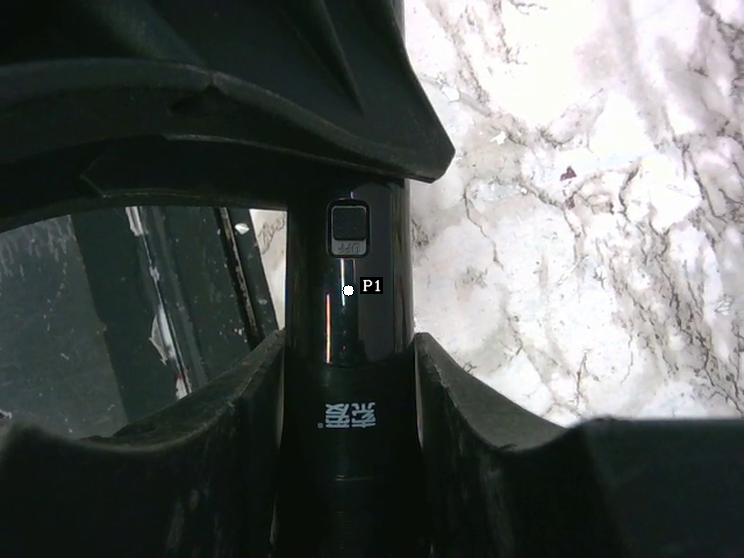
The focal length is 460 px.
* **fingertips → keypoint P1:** 3.7 cm
